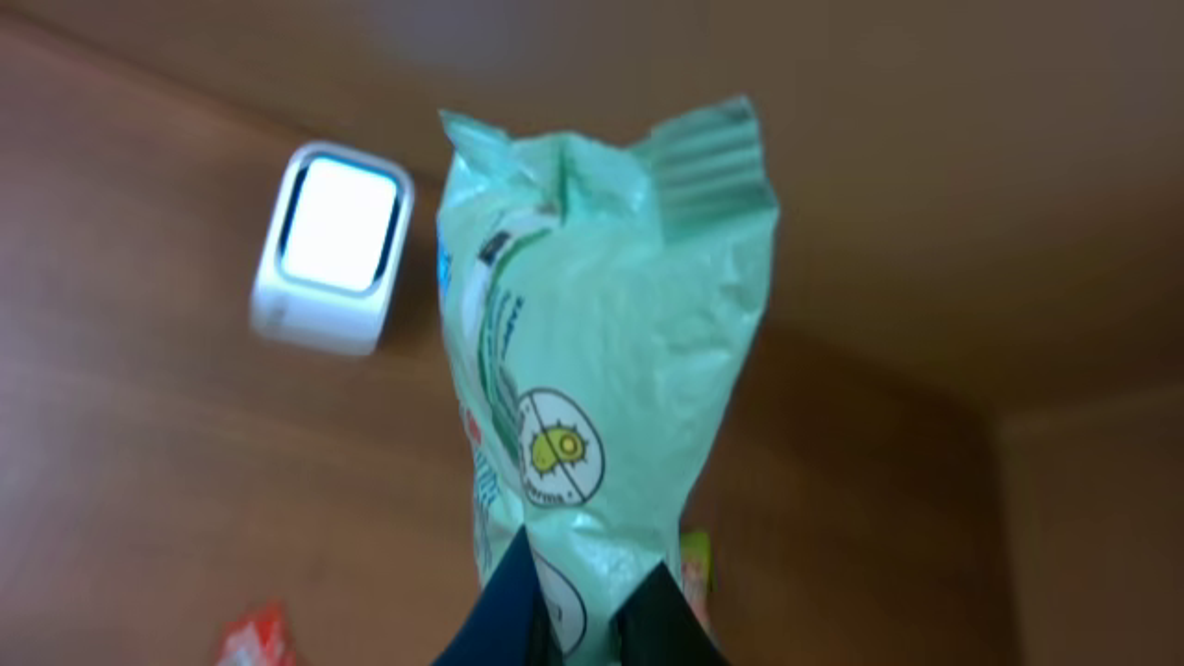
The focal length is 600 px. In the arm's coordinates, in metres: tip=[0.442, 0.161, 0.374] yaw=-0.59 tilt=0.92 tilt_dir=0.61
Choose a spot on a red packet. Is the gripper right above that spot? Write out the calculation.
Red packet: pixel (248, 635)
Going straight down, the gripper lands at: (348, 577)
Gap right in the picture ~ -0.055 m
Gap up in the picture ~ -0.036 m
Picture right, in the arm's axes = (cos(yaw), sin(yaw)) = (cos(-0.59), sin(-0.59)) = (0.831, -0.556)
Picture up, in the arm's axes = (-sin(yaw), cos(yaw)) = (0.556, 0.831)
Move = gap right * picture right + gap up * picture up = -0.055 * (0.831, -0.556) + (-0.036) * (0.556, 0.831) = (-0.066, 0.001) m
Target = tip + move = (0.442, 0.161) + (-0.066, 0.001) = (0.376, 0.162) m
Length of the move = sqrt((-0.066)**2 + 0.001**2) = 0.066 m
Lined up (within 0.02 m)? 0.066 >= 0.02, so no
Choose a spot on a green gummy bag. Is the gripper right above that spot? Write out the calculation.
Green gummy bag: pixel (605, 370)
Going straight down, the gripper lands at: (348, 577)
Gap right in the picture ~ -0.015 m, ignoring height (the point only appears right of the landing spot because of the viewpoint)
Gap up in the picture ~ 0.017 m
Picture right, in the arm's axes = (cos(yaw), sin(yaw)) = (cos(-0.59), sin(-0.59)) = (0.831, -0.556)
Picture up, in the arm's axes = (-sin(yaw), cos(yaw)) = (0.556, 0.831)
Move = gap right * picture right + gap up * picture up = -0.015 * (0.831, -0.556) + 0.017 * (0.556, 0.831) = (-0.003, 0.022) m
Target = tip + move = (0.442, 0.161) + (-0.003, 0.022) = (0.439, 0.183) m
Length of the move = sqrt((-0.003)**2 + 0.022**2) = 0.022 m
Lined up (within 0.02 m)? 0.022 >= 0.02, so no
